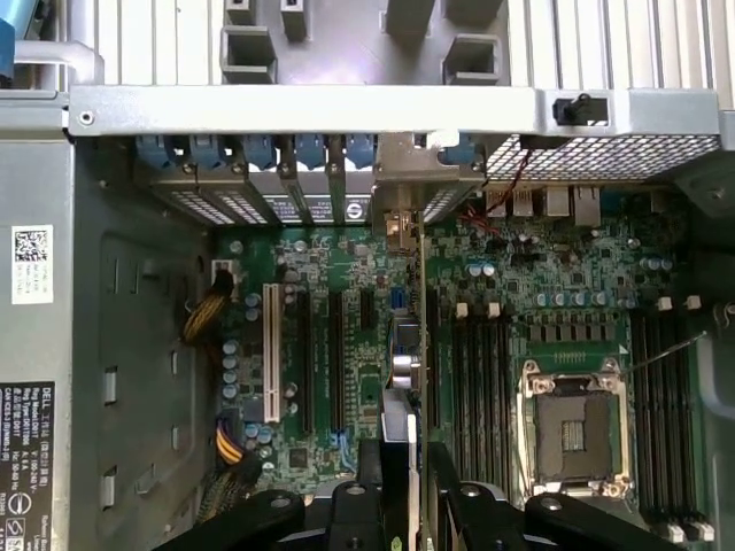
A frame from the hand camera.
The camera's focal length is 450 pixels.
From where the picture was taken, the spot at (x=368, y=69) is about 32.6cm away.
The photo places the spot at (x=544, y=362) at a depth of 30.2cm.
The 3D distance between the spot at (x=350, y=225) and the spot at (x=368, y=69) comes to 11.9cm.
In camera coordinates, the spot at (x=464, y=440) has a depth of 29.4cm.
